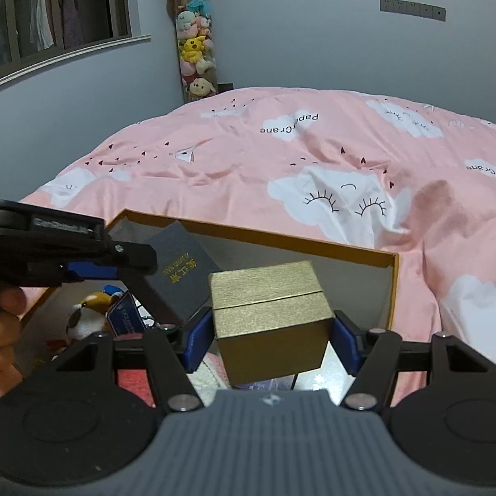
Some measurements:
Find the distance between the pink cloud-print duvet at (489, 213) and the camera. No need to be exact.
About 29 centimetres.
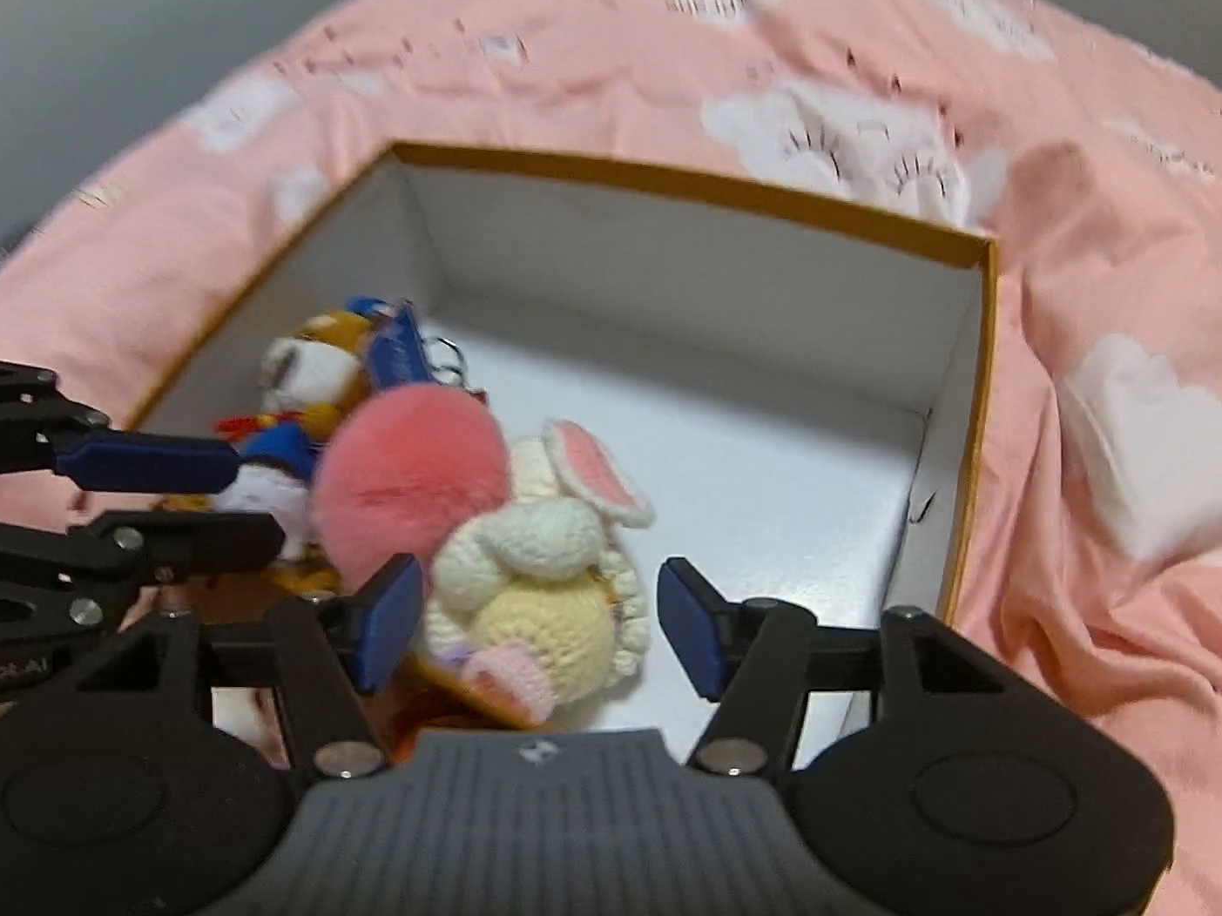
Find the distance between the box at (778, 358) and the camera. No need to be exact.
About 31 centimetres.
